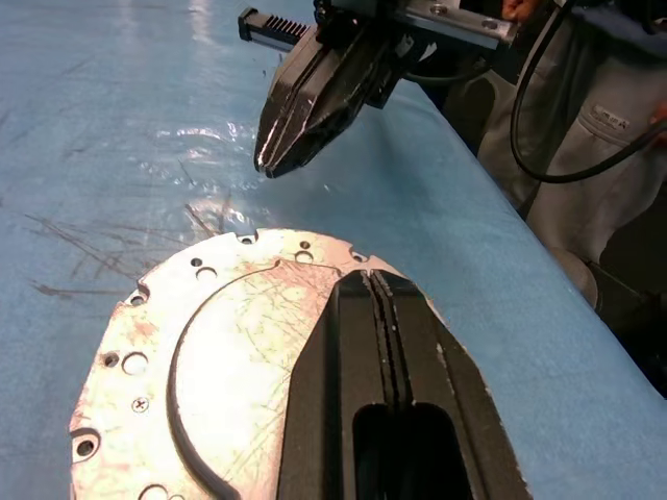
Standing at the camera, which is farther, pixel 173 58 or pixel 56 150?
pixel 173 58

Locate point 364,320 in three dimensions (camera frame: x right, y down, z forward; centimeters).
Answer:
(0.6, 1.3, 7.6)

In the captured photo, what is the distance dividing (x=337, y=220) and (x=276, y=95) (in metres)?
0.074

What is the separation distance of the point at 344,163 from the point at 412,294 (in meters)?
0.160

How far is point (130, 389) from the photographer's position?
87 millimetres

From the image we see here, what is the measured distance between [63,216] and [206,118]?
103 millimetres

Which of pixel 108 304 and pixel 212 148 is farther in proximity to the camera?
pixel 212 148

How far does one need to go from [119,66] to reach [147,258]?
0.174 metres

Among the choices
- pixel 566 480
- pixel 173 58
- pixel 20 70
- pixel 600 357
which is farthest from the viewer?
pixel 173 58

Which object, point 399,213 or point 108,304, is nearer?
point 108,304

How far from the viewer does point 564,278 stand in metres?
0.204

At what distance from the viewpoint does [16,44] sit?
0.264 meters

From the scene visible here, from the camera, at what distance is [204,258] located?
0.116m

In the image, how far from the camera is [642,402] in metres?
0.162

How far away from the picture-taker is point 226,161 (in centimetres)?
21.7

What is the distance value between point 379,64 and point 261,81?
15.5 centimetres

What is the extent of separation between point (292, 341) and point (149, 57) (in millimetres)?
271

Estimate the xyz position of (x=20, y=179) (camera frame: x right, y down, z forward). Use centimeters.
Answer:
(-14.1, -3.3, 18.1)

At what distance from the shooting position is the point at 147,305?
10.2 centimetres

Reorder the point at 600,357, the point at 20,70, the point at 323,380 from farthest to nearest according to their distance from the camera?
the point at 20,70 > the point at 600,357 > the point at 323,380

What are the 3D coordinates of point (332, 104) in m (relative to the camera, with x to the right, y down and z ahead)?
(-0.001, -0.051, 0.141)

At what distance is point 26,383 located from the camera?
0.124 m

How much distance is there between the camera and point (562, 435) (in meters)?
0.146
